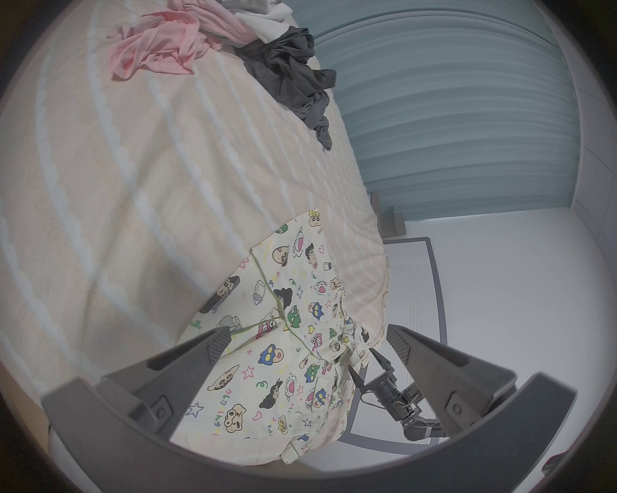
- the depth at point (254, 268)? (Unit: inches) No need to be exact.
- Roughly 10 inches.
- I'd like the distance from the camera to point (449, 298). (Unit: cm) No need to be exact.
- Roughly 83 centimetres.
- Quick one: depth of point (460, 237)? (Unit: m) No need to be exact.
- Roughly 1.10 metres.
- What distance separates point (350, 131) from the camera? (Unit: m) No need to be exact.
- Roughly 1.13 metres.
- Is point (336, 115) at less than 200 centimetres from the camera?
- Yep.
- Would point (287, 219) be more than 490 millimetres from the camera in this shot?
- Nope.
